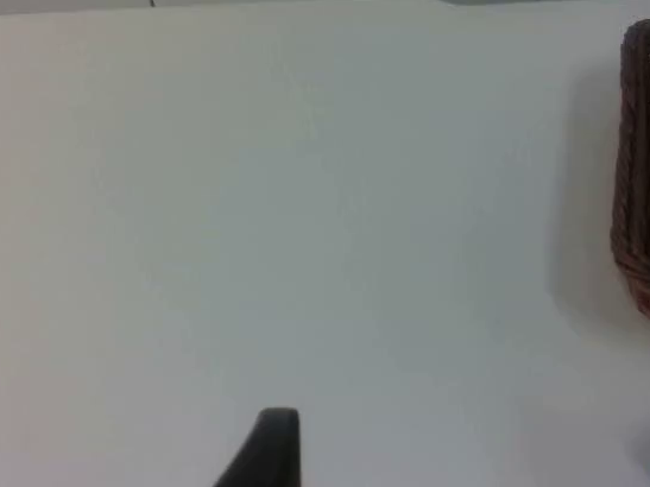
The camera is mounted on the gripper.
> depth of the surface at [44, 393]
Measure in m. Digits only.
0.444
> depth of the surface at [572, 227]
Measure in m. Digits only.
0.536
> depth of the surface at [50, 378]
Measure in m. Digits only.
0.451
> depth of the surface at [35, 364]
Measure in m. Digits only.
0.459
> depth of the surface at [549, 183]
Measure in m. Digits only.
0.566
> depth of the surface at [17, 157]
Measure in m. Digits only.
0.588
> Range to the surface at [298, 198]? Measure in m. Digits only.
0.556
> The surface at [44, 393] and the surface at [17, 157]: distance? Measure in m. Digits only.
0.228
